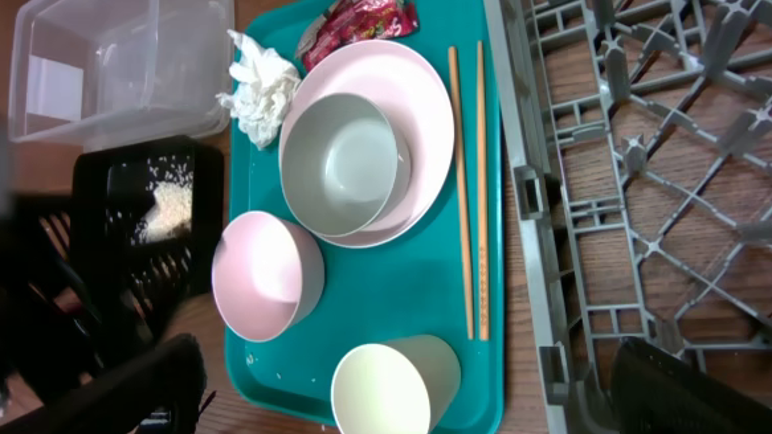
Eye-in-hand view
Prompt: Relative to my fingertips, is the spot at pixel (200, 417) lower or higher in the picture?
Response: lower

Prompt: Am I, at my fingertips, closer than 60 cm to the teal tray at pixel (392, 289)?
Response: yes

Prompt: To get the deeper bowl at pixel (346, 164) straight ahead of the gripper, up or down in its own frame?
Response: down

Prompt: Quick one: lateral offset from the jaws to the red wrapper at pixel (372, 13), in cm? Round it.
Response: left: 3 cm

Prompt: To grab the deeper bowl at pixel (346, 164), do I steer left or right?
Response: left

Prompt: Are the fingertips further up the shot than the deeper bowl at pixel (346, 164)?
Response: no

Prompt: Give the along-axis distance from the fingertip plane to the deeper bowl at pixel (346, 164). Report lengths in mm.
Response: approximately 308 mm

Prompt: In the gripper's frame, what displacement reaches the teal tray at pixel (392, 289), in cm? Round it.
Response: left: 1 cm, down: 16 cm, forward: 24 cm

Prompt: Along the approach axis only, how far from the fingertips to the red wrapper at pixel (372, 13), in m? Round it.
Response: approximately 0.34 m

